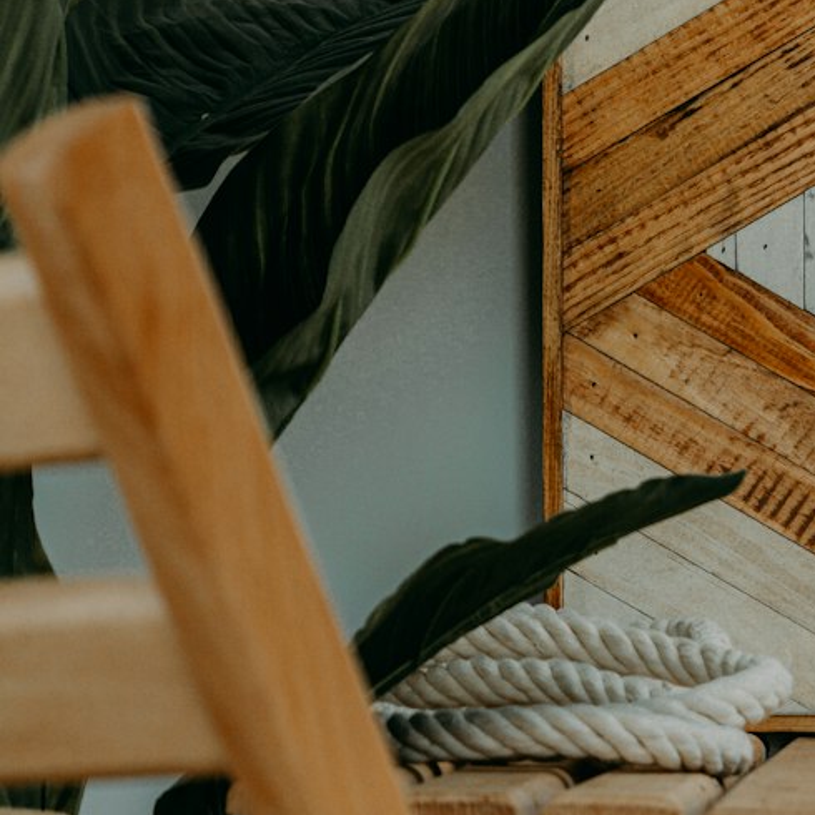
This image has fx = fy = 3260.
Give the depth of the coiled white rope at 587,692 relative to the camera. (in metres) Leave out the unit.
Answer: 1.35
What length does the coiled white rope at 587,692 have (metres)? Leave out the unit.
Answer: 0.17
